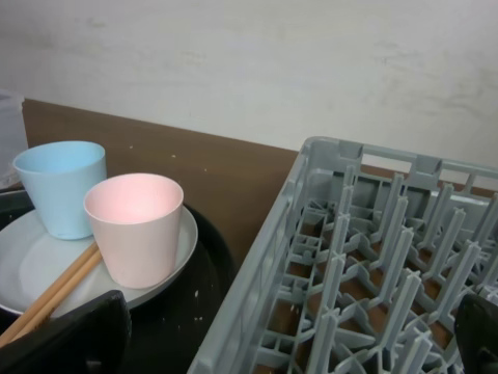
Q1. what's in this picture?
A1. two cups and a pair of chopsticks on a plate, next to a grey plastic dish rack on a brown table.

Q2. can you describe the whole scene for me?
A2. on the left, a light blue cup, a pale pink cup and some wooden chopsticks sit on a light plate on something dark and round, like a tray. a big grey rack with upright pegs takes up the right side, and it looks empty. it's all on a brown surface against a whitish wall, with dark gripper fingers showing at the bottom corners.

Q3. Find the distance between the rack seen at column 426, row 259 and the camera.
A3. 389 mm

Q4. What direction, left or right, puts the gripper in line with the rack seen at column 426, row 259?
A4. right

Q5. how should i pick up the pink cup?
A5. gently, by its rim or sides

